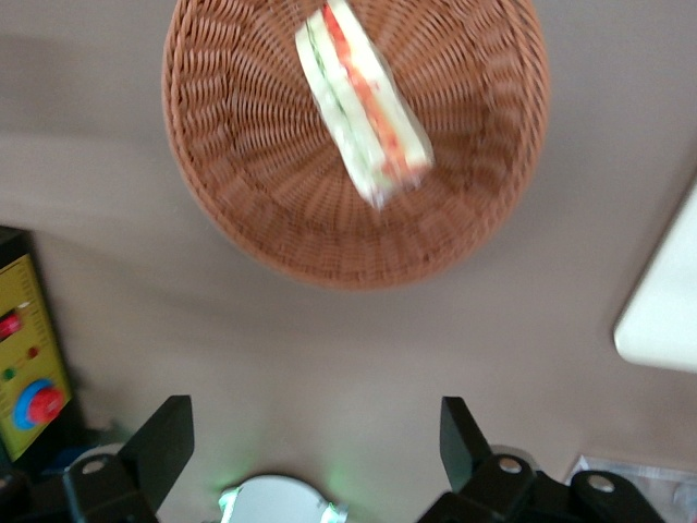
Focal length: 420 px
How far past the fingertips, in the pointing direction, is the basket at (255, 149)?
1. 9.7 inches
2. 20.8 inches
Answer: 1
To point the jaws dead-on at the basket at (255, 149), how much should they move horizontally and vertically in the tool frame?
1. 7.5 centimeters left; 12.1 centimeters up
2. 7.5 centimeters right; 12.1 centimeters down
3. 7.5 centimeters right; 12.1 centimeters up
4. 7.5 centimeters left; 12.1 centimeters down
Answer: 1
